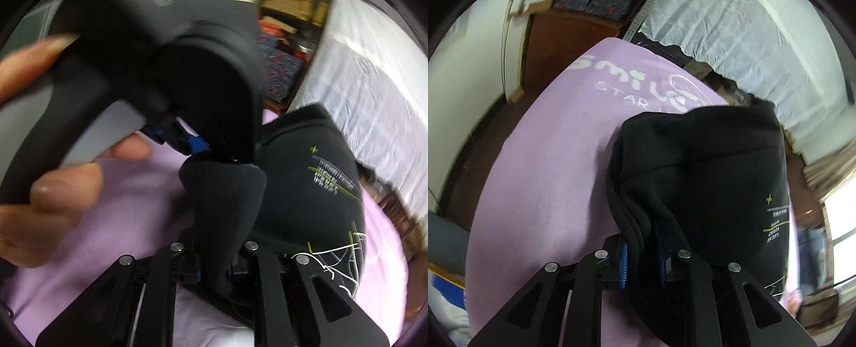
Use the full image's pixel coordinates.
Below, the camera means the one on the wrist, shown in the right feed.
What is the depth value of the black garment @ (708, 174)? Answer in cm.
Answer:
11.9 centimetres.
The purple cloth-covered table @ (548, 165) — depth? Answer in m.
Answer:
0.109 metres.
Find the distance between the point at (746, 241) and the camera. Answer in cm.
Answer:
9.5 centimetres.
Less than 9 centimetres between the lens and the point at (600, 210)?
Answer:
No.
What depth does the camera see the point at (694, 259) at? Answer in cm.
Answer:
7.2 centimetres.
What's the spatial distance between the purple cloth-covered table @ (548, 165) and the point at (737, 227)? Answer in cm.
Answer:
14.5 centimetres.
